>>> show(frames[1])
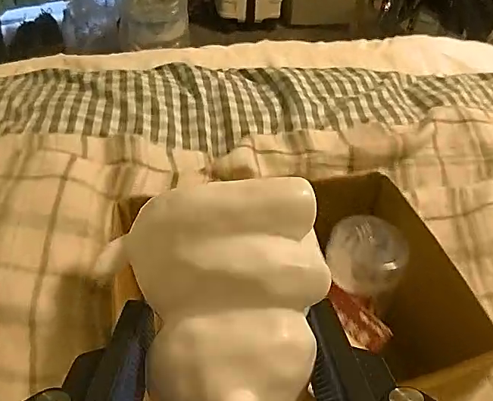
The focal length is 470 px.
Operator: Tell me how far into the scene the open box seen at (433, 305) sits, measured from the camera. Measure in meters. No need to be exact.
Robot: Maybe 0.29 m.
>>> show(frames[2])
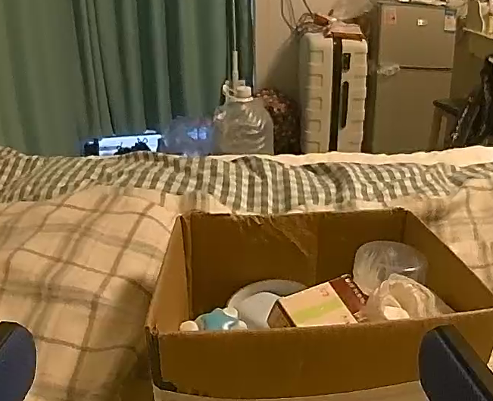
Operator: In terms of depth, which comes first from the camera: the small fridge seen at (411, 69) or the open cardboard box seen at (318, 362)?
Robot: I'd say the open cardboard box.
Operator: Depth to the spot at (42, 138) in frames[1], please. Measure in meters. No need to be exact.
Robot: 0.42 m from the camera.
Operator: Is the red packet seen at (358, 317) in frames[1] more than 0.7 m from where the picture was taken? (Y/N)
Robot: N
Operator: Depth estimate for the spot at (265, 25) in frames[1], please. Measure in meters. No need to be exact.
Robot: Estimated at 1.97 m.
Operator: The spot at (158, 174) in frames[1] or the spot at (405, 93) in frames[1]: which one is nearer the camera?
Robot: the spot at (158, 174) in frames[1]
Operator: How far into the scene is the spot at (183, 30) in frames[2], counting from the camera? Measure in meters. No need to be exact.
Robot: The camera is 2.13 m from the spot at (183, 30) in frames[2].
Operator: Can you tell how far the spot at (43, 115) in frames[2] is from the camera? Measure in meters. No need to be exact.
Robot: The depth is 1.73 m.
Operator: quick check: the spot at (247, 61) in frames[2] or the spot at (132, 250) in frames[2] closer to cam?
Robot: The spot at (132, 250) in frames[2] is the nearer one.
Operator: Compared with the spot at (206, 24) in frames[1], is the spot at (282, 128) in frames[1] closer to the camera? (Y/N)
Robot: Y
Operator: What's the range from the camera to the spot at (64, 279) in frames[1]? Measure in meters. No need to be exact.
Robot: About 0.33 m.
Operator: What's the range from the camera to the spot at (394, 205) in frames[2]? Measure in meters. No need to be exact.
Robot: 0.54 m from the camera.
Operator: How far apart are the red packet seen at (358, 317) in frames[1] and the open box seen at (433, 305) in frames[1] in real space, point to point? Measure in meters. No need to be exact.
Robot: Roughly 0.05 m.
